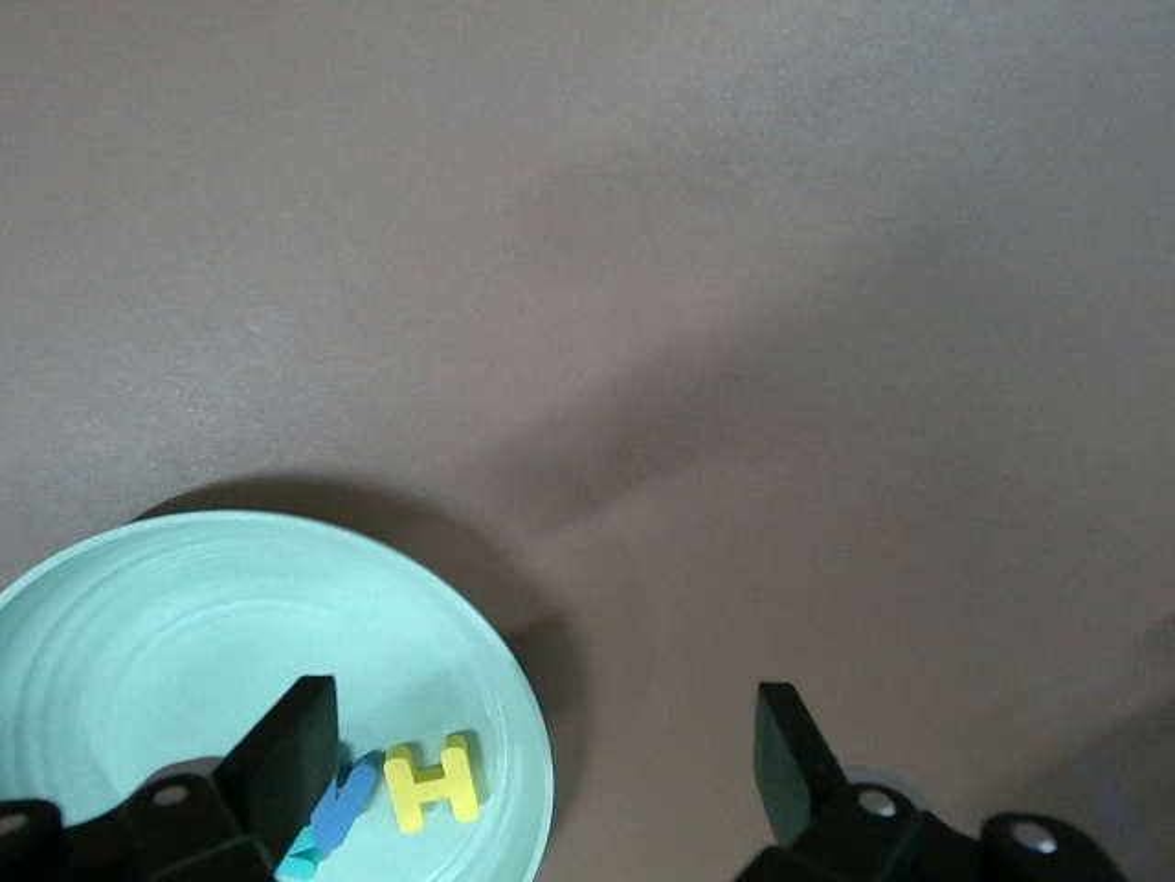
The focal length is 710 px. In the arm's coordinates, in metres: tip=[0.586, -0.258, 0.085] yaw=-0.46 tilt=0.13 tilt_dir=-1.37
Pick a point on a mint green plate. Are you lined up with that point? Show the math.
Mint green plate: at (153, 638)
Spot straight below the gripper: (544, 575)
Error right in the image: about -0.135 m
Error up in the image: about -0.016 m
Image right, in the arm's axes = (cos(yaw), sin(yaw)) = (cos(-0.46), sin(-0.46)) = (0.896, -0.444)
Image up, in the arm's axes = (-sin(yaw), cos(yaw)) = (0.444, 0.896)
Move = error right * image right + error up * image up = -0.135 * (0.896, -0.444) + (-0.016) * (0.444, 0.896) = (-0.128, 0.046) m
New position = tip + move = (0.586, -0.258) + (-0.128, 0.046) = (0.458, -0.212) m
Length of the move = sqrt((-0.128)^2 + 0.046^2) = 0.136 m
Lined up (within 0.02 m)? 0.136 >= 0.02, so no
